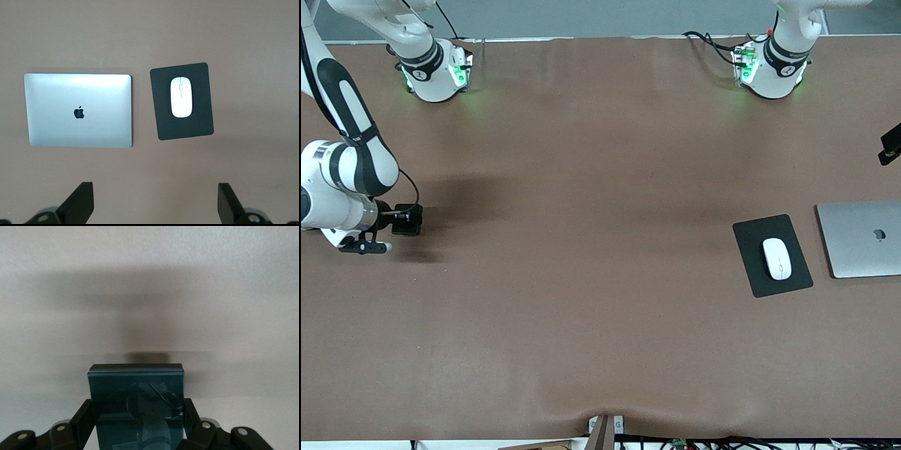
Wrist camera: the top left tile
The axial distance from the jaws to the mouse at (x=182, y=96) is 429 millimetres.
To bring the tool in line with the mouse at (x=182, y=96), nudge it right.
